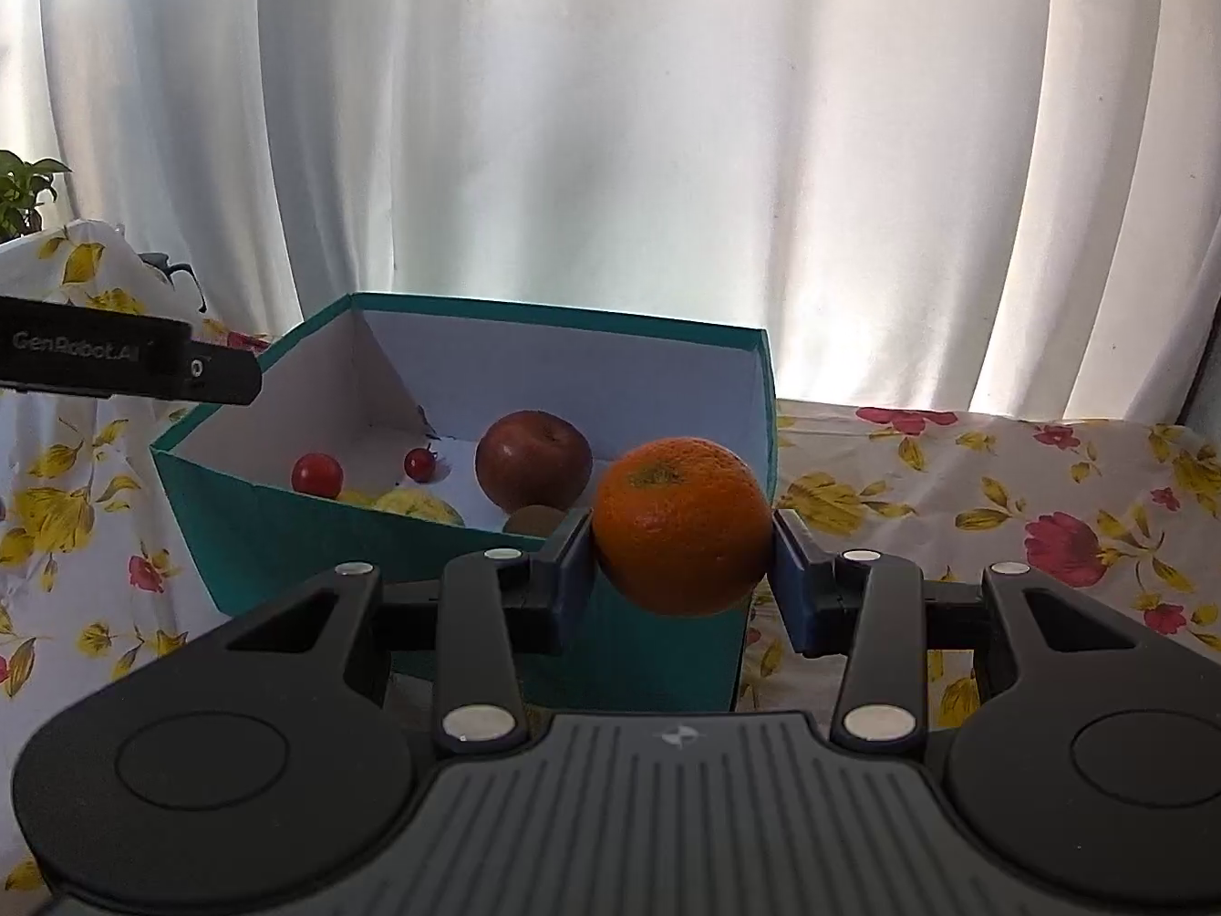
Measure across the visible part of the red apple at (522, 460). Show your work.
Real span ≈ 6.9 cm
Edges: (475, 463), (591, 457)
Span in the image = √((591 - 475)² + (463 - 457)²) = 116 px
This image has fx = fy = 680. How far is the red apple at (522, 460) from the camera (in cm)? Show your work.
Distance from the camera = focal length · real span / span in the image = 680 · 6.9 / 116 = 40.4 cm
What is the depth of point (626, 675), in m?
0.258
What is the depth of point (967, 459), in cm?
47.7
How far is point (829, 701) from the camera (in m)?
0.288
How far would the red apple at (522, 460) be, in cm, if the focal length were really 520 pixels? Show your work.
Distance from the camera = focal length · real span / span in the image = 520 · 6.9 / 116 = 30.9 cm
